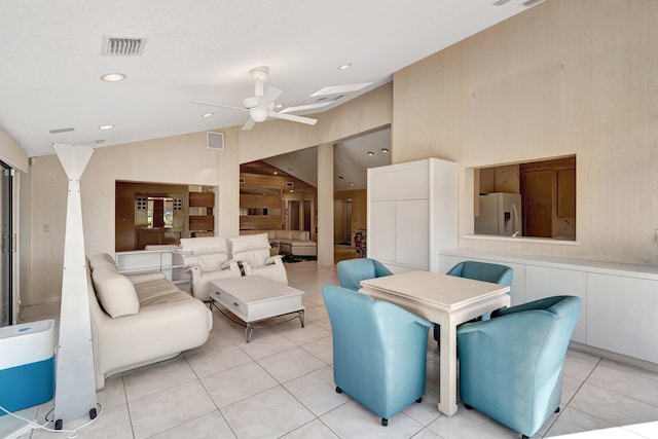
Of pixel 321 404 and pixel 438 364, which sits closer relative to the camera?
pixel 321 404

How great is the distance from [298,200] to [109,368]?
11.8m

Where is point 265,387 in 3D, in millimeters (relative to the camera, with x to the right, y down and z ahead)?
(-520, 1377, 2621)

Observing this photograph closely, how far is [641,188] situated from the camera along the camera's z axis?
3150 millimetres

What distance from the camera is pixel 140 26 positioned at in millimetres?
1811

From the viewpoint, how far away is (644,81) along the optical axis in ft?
10.2

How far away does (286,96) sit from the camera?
4.79 m

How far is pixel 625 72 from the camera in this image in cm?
322

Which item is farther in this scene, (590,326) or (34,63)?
(590,326)

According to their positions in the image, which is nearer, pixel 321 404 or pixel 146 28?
pixel 146 28

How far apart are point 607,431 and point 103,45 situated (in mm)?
3940

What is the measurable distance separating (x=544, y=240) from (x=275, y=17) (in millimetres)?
3786

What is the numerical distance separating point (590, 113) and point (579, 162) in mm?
526

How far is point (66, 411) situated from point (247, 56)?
9.91ft

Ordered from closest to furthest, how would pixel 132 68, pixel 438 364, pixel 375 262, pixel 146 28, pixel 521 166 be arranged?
pixel 146 28 < pixel 132 68 < pixel 438 364 < pixel 375 262 < pixel 521 166

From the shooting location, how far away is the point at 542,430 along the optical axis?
205cm

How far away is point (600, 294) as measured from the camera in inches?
118

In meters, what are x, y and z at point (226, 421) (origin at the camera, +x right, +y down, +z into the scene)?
(-0.70, 1.38, 2.19)

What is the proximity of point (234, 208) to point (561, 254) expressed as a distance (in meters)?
6.29

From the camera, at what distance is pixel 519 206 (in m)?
6.39

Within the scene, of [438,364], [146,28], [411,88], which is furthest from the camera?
[411,88]

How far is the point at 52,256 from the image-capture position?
5164 mm

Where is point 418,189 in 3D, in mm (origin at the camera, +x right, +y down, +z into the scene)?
(1245, -413, 4414)
